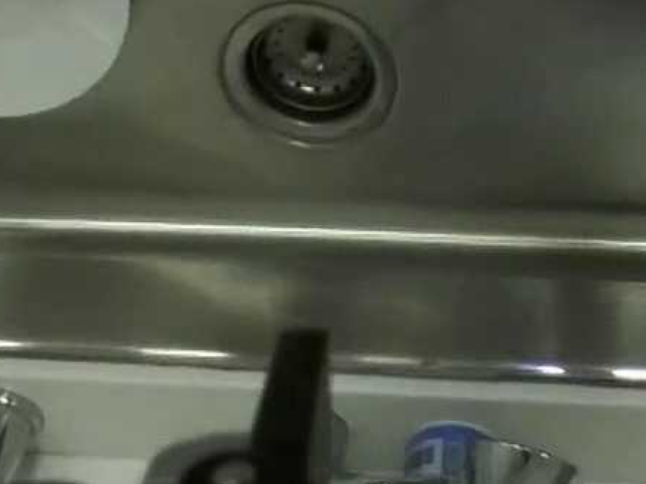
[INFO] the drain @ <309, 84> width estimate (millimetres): 111
